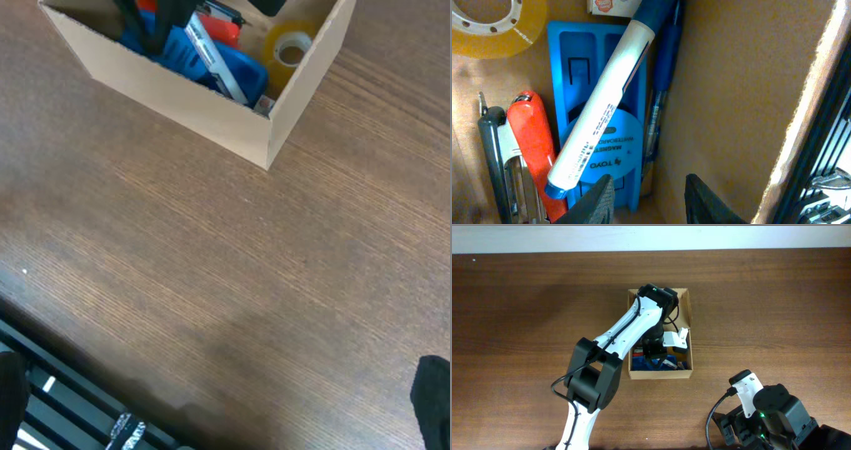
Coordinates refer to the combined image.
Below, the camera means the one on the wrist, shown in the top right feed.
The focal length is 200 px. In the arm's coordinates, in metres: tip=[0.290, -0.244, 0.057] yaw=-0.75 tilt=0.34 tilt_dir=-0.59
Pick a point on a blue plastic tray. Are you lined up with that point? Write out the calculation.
Blue plastic tray: at (570, 68)
Spot straight below the gripper: (629, 140)
Offset right in the image: about -0.029 m
Offset up in the image: about 0.046 m
Image right, in the arm's axes = (cos(yaw), sin(yaw)) = (cos(-0.75), sin(-0.75)) = (0.732, -0.682)
Image up, in the arm's axes = (-sin(yaw), cos(yaw)) = (0.682, 0.732)
Move = offset right * image right + offset up * image up = -0.029 * (0.732, -0.682) + 0.046 * (0.682, 0.732) = (0.010, 0.053) m
Target = tip + move = (0.290, -0.244) + (0.010, 0.053) = (0.300, -0.191) m
Distance to move = sqrt(0.010^2 + 0.053^2) = 0.054 m
Lined up (within 0.02 m)? 0.054 >= 0.02, so no
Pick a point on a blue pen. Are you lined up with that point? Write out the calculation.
Blue pen: at (667, 56)
Spot straight below the gripper: (629, 140)
Offset right in the image: about 0.028 m
Offset up in the image: about 0.051 m
Image right, in the arm's axes = (cos(yaw), sin(yaw)) = (cos(-0.75), sin(-0.75)) = (0.732, -0.682)
Image up, in the arm's axes = (-sin(yaw), cos(yaw)) = (0.682, 0.732)
Move = offset right * image right + offset up * image up = 0.028 * (0.732, -0.682) + 0.051 * (0.682, 0.732) = (0.055, 0.018) m
Target = tip + move = (0.290, -0.244) + (0.055, 0.018) = (0.345, -0.226) m
Distance to move = sqrt(0.055^2 + 0.018^2) = 0.058 m
Lined up (within 0.02 m)? 0.058 >= 0.02, so no
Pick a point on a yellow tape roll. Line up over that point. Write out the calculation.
Yellow tape roll: at (489, 28)
Spot straight below the gripper: (629, 140)
Offset right in the image: about -0.063 m
Offset up in the image: about 0.067 m
Image right, in the arm's axes = (cos(yaw), sin(yaw)) = (cos(-0.75), sin(-0.75)) = (0.732, -0.682)
Image up, in the arm's axes = (-sin(yaw), cos(yaw)) = (0.682, 0.732)
Move = offset right * image right + offset up * image up = -0.063 * (0.732, -0.682) + 0.067 * (0.682, 0.732) = (0.000, 0.092) m
Target = tip + move = (0.290, -0.244) + (0.000, 0.092) = (0.290, -0.152) m
Distance to move = sqrt(0.000^2 + 0.092^2) = 0.092 m
Lined up before moving (within 0.02 m)? 0.092 >= 0.02, so no
